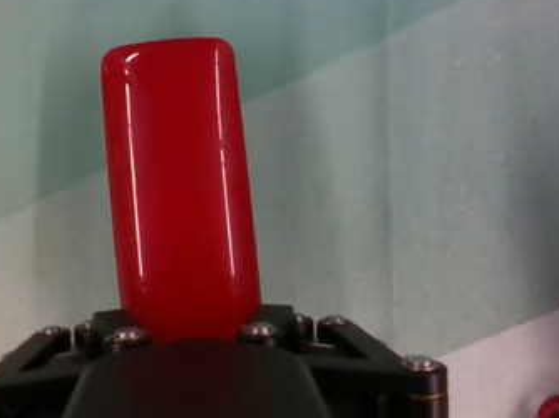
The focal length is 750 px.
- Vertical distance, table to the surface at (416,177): 0.0 centimeters.
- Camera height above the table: 28.7 centimeters.
